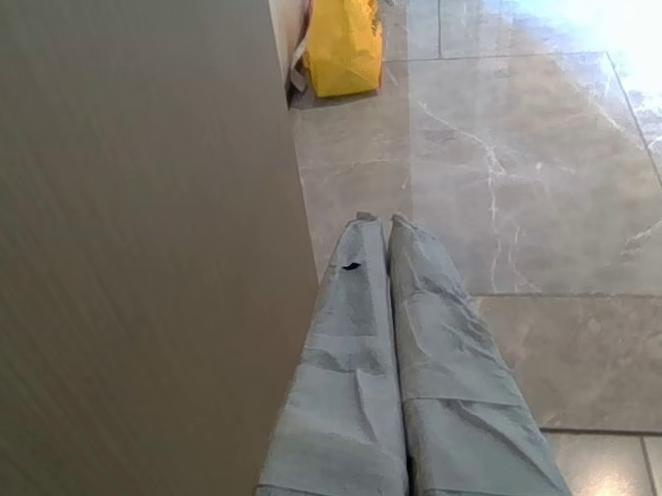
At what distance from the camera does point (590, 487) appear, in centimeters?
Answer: about 79.2 cm
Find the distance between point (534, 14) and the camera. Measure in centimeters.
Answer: about 179.3 cm
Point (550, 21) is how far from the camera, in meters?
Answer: about 1.753 m
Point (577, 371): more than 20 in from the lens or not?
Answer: yep
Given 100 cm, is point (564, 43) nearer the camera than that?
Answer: nope
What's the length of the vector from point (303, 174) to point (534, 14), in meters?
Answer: about 0.912 m
